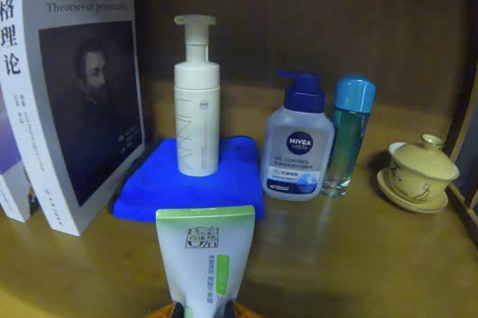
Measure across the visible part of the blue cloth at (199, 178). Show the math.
True size ≈ 12.3 cm
Opposite edges: (127, 180), (258, 178)
Size in pixels = sqrt((258 - 127)^2 + (180 - 178)^2) = 131 px
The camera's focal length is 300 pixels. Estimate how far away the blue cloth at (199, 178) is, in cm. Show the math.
Depth = focal length * true size / size in pixels = 300 * 12.3 / 131 = 28.2 cm
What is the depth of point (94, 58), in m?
0.216
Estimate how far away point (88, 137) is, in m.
0.236
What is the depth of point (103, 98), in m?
0.246
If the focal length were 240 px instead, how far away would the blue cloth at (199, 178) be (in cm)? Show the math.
Depth = focal length * true size / size in pixels = 240 * 12.3 / 131 = 22.5 cm
